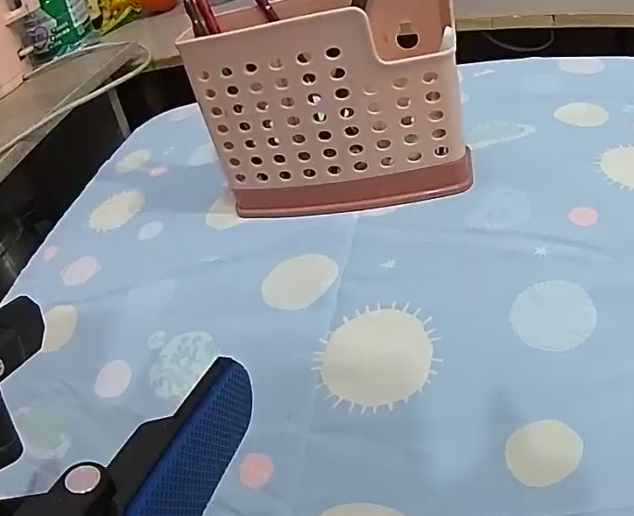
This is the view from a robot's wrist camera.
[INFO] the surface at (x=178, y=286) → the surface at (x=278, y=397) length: 13.3 centimetres.
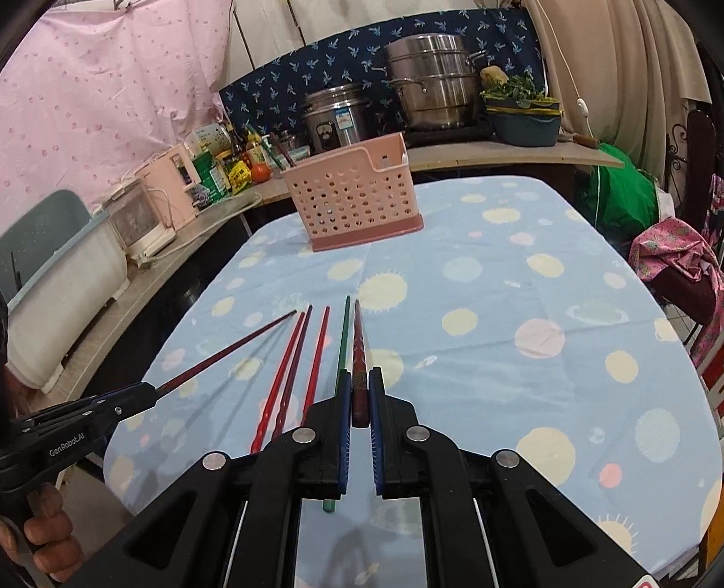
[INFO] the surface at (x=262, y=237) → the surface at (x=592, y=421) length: 65.6 centimetres.
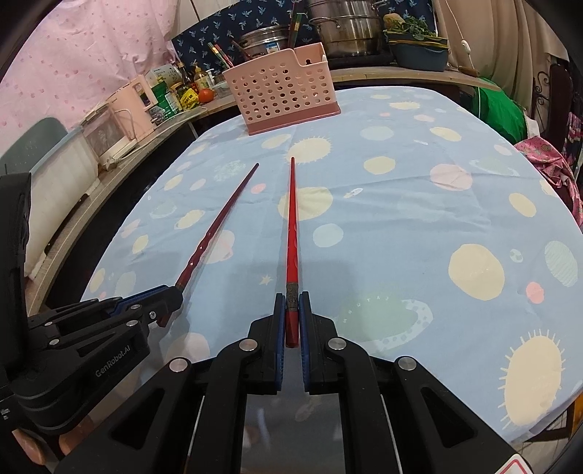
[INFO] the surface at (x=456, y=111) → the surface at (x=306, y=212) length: 38.0 centimetres.
